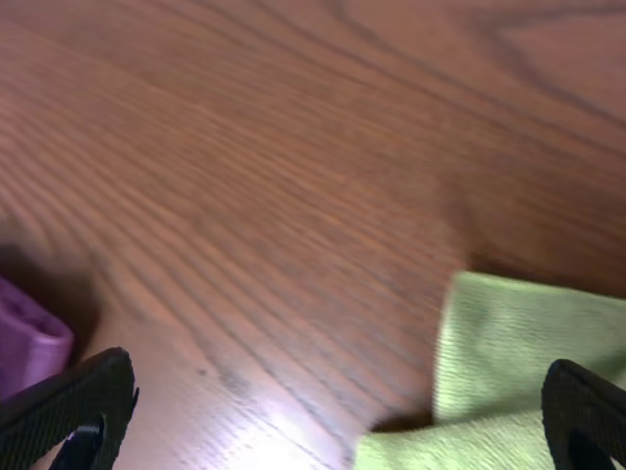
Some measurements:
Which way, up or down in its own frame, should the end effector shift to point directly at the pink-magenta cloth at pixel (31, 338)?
down
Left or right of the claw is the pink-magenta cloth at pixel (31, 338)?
left
